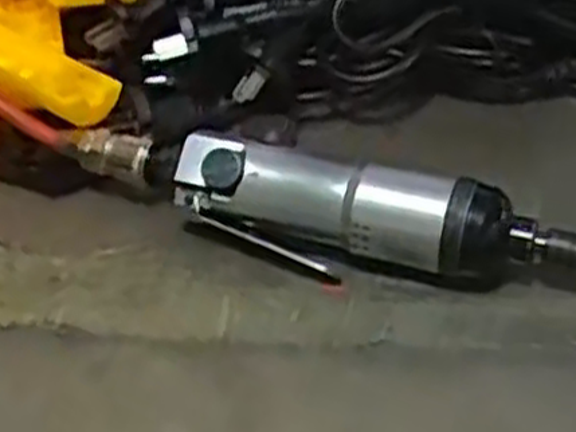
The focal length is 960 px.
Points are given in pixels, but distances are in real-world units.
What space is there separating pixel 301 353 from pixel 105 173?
12.8 cm

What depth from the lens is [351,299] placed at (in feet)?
1.31

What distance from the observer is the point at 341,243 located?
404 mm

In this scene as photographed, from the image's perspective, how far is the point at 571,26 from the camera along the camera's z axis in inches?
18.37

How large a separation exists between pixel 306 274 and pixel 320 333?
29 mm

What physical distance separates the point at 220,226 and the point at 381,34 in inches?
5.60

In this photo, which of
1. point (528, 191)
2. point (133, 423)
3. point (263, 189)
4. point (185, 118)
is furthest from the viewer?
point (528, 191)

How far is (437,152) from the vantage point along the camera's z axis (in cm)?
50.7

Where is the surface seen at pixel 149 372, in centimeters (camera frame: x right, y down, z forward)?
(-5.3, 6.0, 37.6)

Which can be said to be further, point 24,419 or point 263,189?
point 263,189

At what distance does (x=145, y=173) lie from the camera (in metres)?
0.43

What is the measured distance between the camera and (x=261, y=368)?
0.37 meters

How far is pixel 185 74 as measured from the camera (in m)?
0.47

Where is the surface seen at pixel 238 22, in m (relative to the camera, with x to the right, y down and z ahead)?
(-0.023, -0.091, 0.453)

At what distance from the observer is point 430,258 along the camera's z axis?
0.39 meters

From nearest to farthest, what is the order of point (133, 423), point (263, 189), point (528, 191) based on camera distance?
point (133, 423), point (263, 189), point (528, 191)

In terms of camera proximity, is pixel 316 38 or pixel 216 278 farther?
pixel 316 38

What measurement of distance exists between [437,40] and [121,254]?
0.19m

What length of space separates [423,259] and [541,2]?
0.503ft

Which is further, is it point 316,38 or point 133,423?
point 316,38

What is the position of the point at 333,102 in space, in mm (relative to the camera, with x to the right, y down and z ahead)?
(23, -56, 477)

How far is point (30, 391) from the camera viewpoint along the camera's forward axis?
372mm

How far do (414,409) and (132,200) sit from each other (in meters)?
0.17
